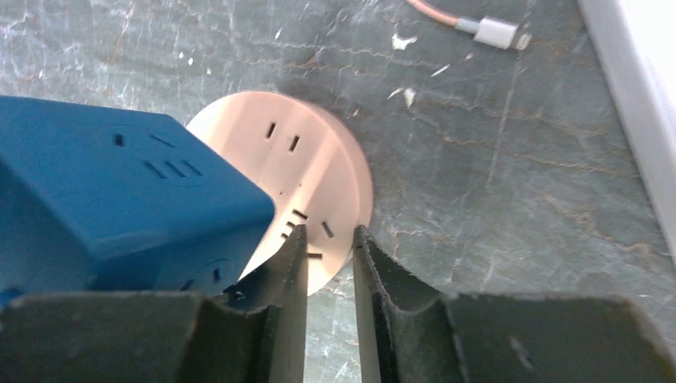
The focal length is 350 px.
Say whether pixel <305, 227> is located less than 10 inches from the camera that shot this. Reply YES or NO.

YES

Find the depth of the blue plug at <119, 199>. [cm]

About 7.2 centimetres

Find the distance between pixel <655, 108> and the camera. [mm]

About 113 millimetres

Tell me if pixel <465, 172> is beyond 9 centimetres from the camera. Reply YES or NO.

YES

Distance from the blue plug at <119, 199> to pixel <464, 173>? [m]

About 0.136 metres

